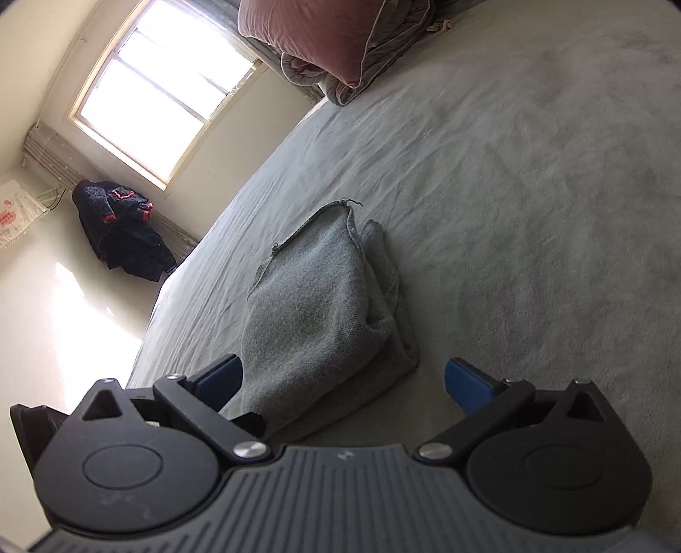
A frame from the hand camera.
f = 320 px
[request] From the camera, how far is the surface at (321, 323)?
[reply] About 19.1 centimeters.
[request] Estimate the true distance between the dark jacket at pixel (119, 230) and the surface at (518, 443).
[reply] About 275.3 centimeters.
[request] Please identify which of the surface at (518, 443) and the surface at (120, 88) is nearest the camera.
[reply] The surface at (518, 443).
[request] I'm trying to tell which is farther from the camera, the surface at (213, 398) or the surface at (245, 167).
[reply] The surface at (245, 167).
